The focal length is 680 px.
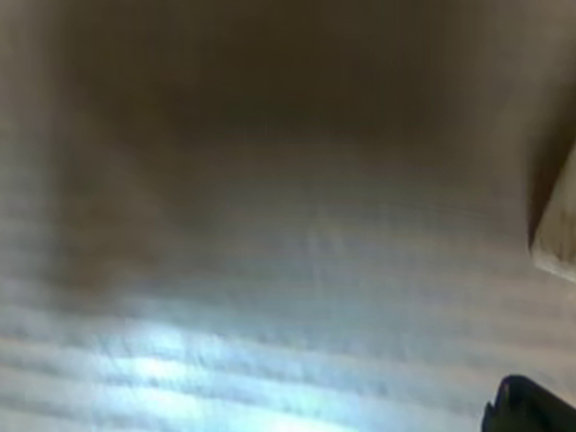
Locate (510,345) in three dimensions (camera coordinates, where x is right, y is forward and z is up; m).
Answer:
(0.049, 0.156, -0.028)

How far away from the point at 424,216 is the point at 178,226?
5.3 cm

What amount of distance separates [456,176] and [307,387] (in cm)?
5.7

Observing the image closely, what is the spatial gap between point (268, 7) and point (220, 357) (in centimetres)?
7.7

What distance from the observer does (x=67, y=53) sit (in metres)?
0.139

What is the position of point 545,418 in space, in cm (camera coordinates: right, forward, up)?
(3.1, 8.6, -2.4)

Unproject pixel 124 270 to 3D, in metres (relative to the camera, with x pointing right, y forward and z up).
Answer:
(-0.036, 0.148, -0.012)

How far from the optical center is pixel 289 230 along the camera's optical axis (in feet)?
0.487

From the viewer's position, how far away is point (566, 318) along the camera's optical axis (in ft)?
0.511

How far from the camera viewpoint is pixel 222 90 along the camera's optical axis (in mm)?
142

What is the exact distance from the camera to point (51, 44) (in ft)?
0.454

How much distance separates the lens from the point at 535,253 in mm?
151

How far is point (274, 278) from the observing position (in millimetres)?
150

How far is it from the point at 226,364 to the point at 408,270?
4.5 cm

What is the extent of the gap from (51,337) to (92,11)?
72mm

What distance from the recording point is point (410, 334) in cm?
15.4

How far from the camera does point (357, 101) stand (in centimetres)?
14.5

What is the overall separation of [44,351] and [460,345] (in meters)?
0.092
